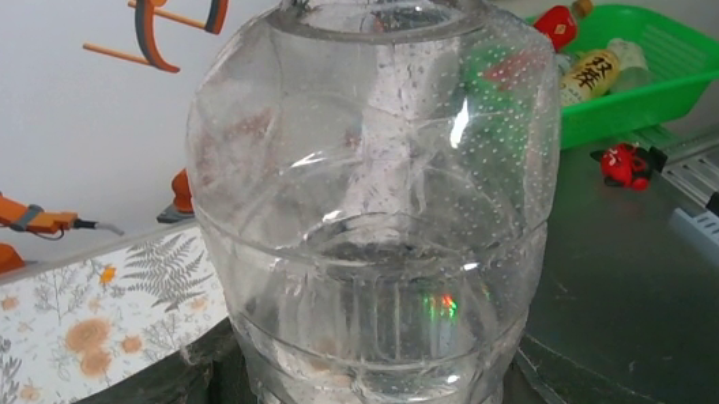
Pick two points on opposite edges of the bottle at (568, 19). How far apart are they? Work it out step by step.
Actual span ≈ 5.5 cm
Endpoints: (556, 6), (578, 31)
Span in the image = √((578 - 556)² + (31 - 6)²) = 33 px
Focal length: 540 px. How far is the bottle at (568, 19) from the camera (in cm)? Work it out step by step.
Distance from the camera = focal length × actual span / span in the image = 540 × 5.5 / 33 = 90.0 cm
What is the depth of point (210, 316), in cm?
59.6
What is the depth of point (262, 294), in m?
0.081
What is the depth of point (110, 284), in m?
0.634
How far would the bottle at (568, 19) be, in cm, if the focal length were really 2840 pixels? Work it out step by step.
Distance from the camera = focal length × actual span / span in the image = 2840 × 5.5 / 33 = 473.3 cm
